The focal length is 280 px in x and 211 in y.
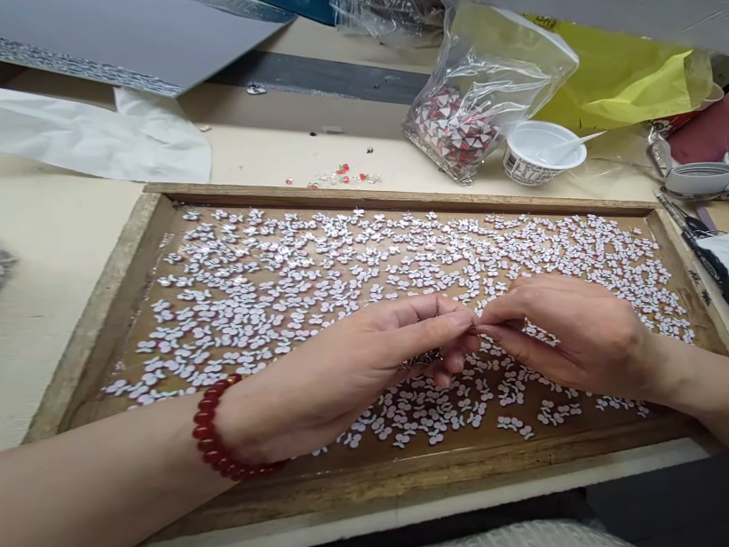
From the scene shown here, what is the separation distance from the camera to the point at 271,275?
255mm

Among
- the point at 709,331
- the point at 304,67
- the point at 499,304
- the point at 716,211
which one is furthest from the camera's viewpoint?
the point at 304,67

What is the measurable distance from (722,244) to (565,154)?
0.699 ft

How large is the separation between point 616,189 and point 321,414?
15.46 inches

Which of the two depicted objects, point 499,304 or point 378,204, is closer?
point 499,304

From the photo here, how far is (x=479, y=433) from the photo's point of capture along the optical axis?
0.634ft

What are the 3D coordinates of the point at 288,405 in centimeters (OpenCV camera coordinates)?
(-2.5, 6.7, 13.2)

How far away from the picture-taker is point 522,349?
0.138m

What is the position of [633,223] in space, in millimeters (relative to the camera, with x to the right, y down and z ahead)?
(294, -73, 231)

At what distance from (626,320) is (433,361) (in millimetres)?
122

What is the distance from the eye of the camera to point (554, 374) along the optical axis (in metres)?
0.131

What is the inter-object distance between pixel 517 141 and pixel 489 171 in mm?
52

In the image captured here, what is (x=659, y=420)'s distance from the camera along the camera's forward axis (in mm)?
164

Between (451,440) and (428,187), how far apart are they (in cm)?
28.1

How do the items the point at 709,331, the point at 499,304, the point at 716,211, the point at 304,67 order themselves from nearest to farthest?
1. the point at 499,304
2. the point at 709,331
3. the point at 716,211
4. the point at 304,67

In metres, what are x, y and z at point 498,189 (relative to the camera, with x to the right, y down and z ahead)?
(0.141, -0.121, 0.270)

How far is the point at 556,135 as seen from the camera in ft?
0.774

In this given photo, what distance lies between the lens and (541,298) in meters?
0.116

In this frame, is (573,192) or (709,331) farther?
(573,192)

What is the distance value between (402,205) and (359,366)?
0.184 metres

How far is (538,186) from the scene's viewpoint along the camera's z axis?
268mm

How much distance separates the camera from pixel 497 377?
0.202m
